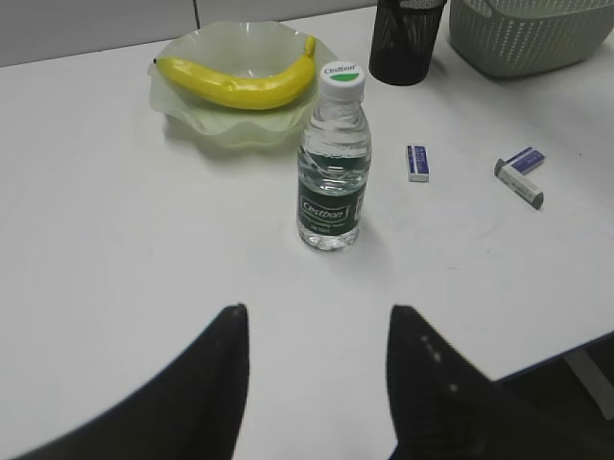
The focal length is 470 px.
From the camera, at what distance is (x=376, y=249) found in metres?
0.43

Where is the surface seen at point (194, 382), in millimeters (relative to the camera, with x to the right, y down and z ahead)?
(-19, 29, 82)

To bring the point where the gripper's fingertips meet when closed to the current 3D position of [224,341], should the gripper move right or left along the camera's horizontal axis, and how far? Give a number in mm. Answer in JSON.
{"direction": "left", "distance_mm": 19}

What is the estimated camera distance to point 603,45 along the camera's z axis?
0.67m

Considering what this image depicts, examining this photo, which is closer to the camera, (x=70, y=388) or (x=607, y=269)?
(x=70, y=388)

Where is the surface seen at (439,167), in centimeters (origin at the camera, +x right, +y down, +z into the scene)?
(14.2, -4.8, 50.6)

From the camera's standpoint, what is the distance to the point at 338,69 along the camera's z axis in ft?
1.05

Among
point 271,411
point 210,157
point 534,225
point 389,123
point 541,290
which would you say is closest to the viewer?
point 271,411

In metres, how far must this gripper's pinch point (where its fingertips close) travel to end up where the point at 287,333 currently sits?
0.27

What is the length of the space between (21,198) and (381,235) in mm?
349

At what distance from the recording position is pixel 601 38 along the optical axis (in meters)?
0.60

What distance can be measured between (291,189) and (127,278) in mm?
176

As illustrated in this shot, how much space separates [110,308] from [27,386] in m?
0.08

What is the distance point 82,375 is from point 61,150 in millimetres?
260

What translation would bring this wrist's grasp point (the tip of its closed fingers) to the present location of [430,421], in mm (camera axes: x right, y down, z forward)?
(19, 2, -35)

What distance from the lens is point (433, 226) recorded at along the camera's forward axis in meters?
0.45

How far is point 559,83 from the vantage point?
61.0cm

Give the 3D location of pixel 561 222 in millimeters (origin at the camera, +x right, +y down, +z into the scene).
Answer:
(246, 10, 460)

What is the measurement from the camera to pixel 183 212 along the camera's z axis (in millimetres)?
455

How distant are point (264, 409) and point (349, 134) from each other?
0.677 ft

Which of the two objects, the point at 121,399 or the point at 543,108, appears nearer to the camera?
the point at 121,399

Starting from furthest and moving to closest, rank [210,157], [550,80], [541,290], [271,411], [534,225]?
1. [550,80]
2. [210,157]
3. [534,225]
4. [541,290]
5. [271,411]

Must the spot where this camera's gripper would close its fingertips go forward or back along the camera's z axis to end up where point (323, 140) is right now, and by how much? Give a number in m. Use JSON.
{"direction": "forward", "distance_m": 0.222}

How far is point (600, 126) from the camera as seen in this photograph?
55.5 cm

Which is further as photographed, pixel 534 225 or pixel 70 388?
pixel 534 225

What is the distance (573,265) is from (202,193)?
353 millimetres

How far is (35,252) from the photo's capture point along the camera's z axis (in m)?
0.42
